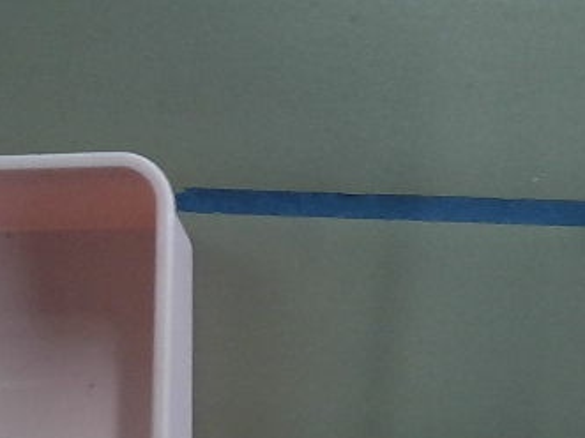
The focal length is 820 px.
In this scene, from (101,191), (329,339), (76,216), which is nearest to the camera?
(101,191)

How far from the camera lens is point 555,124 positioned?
1.078 feet

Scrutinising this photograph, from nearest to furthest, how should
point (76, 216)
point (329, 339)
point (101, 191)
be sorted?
point (101, 191)
point (76, 216)
point (329, 339)

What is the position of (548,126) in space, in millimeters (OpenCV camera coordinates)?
(101, -36, 329)

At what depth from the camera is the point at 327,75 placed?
33.3cm

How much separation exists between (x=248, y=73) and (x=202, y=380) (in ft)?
0.411

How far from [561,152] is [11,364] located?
234 mm

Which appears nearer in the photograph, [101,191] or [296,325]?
[101,191]

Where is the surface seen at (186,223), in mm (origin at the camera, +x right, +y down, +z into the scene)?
(-43, 2, 328)

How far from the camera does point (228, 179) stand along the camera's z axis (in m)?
0.329

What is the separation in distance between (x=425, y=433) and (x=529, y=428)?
40 mm

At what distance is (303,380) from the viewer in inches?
12.64

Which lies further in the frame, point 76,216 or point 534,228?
point 534,228

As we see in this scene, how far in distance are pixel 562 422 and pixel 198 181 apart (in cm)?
17.1

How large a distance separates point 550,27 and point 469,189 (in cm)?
7.2

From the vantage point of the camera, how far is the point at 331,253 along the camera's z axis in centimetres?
32.6

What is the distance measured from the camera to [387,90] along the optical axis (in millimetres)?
332

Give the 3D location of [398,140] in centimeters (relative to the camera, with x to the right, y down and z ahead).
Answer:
(4.2, -3.1, 33.0)

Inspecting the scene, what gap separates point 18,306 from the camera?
1.061 feet

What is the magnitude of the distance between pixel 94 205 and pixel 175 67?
82 mm

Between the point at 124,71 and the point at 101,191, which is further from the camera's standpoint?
the point at 124,71

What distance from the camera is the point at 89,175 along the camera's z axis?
9.18 inches

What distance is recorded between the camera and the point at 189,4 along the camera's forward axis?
33.7cm
